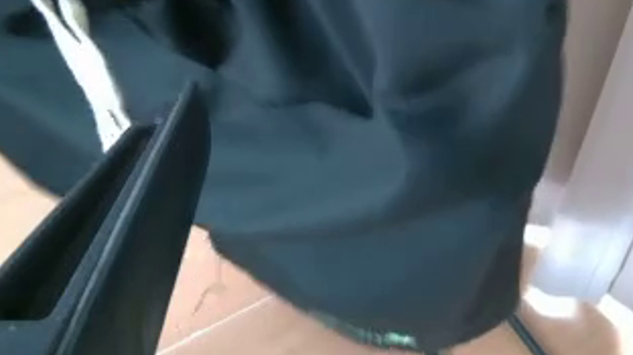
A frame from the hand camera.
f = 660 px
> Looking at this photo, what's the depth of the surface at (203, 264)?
135.5 centimeters
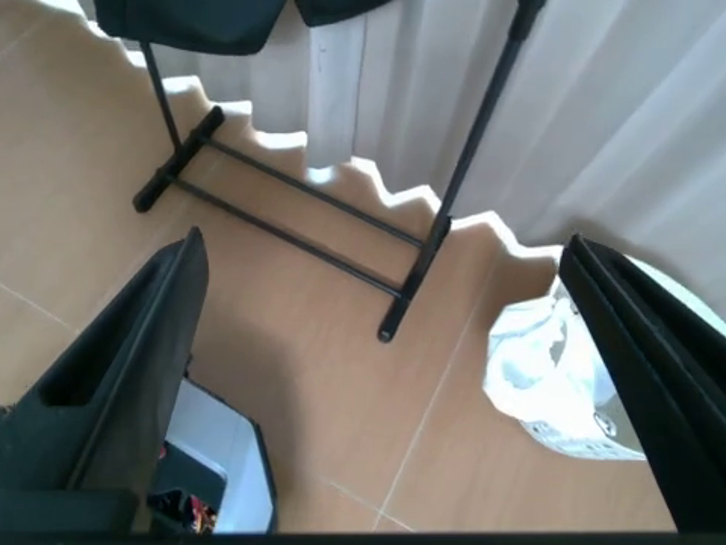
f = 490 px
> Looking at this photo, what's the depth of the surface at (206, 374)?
114.5 centimeters
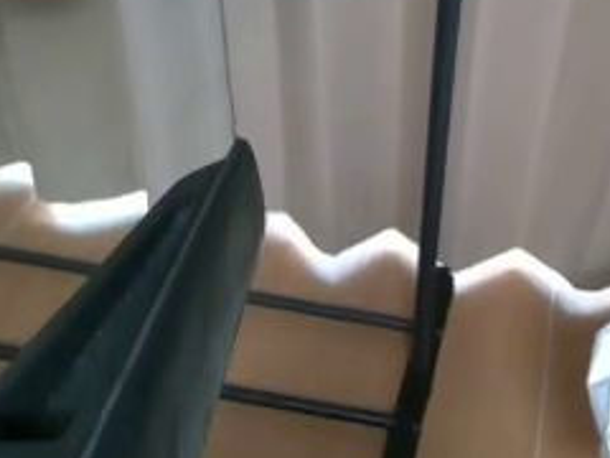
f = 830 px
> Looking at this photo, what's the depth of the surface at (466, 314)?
122.9 centimeters
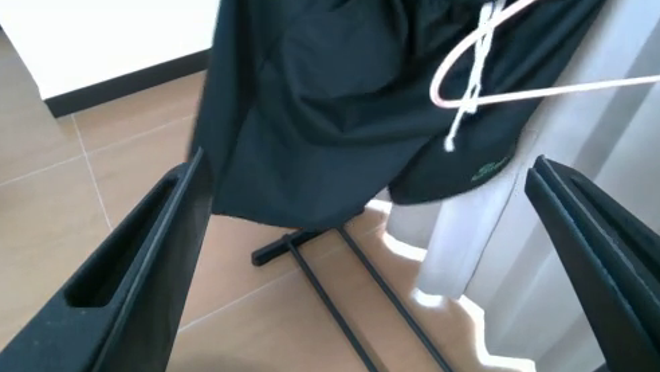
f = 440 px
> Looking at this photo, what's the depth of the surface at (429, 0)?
46.2 centimeters
